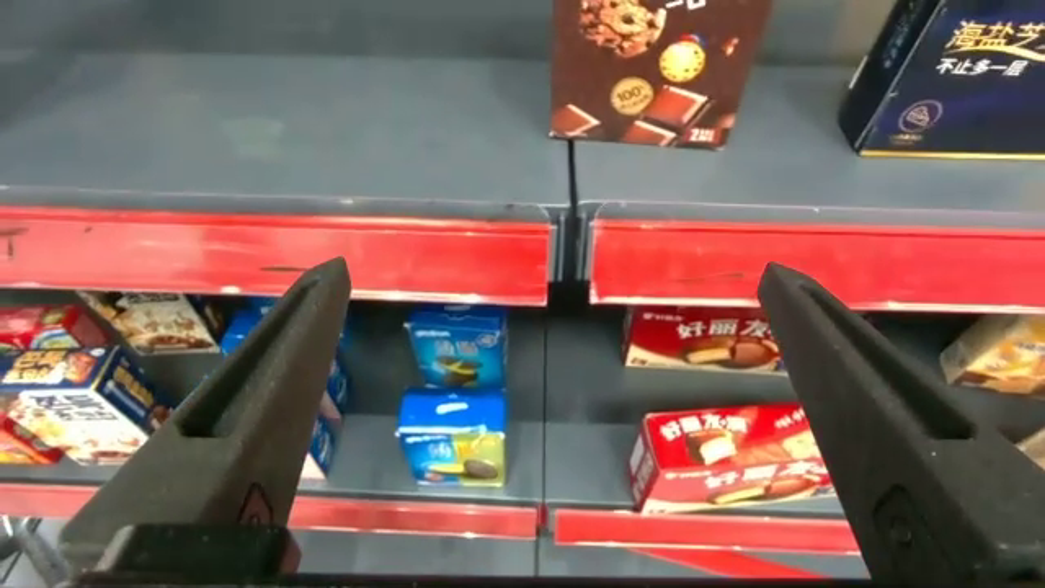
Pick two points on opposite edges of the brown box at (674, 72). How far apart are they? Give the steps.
Physical size ≈ 9.1 cm
Edges: (550, 69), (746, 74)
Size in pixels = √((746 − 550)² + (74 − 69)²) = 196 px
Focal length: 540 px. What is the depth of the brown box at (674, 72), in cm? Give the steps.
Distance from the camera = focal length × physical size / size in pixels = 540 × 9.1 / 196 = 25.1 cm
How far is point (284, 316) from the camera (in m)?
0.10
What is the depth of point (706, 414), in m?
0.51
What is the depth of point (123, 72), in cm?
33.6
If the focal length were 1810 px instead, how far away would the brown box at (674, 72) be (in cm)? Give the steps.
Distance from the camera = focal length × physical size / size in pixels = 1810 × 9.1 / 196 = 84.0 cm
